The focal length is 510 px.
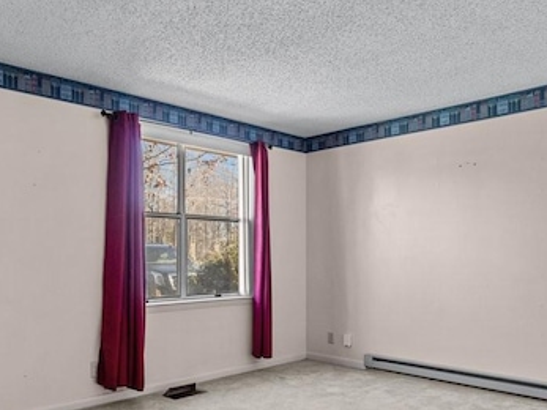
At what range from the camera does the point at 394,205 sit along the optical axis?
543 centimetres

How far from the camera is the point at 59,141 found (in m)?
3.99

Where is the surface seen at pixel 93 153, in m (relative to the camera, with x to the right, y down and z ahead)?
(-1.51, -0.42, 4.20)

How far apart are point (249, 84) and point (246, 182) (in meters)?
1.58

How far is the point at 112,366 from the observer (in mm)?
3993

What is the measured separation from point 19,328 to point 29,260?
1.69ft

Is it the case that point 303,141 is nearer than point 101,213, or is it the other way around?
point 101,213

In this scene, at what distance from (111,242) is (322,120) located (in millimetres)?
2571

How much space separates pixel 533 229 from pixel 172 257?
10.7 feet

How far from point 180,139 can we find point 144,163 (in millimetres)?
442

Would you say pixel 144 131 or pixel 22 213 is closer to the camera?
pixel 22 213

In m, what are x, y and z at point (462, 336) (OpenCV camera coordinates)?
(1.77, 1.25, 4.81)

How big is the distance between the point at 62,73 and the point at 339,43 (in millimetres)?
2134

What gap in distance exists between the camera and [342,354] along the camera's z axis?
5.64 metres

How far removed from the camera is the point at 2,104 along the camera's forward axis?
145 inches

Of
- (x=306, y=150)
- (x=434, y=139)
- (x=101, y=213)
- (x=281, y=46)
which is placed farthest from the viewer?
(x=306, y=150)

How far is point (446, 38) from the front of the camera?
3512 mm

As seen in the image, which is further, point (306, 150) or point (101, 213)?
point (306, 150)

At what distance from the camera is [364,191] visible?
568 cm

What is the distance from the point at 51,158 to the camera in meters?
3.93

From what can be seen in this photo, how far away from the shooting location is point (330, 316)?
5.81 metres

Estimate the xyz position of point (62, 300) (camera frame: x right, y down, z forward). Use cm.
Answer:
(-169, 76, 388)

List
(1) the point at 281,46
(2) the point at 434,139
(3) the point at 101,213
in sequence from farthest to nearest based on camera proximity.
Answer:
(2) the point at 434,139, (3) the point at 101,213, (1) the point at 281,46
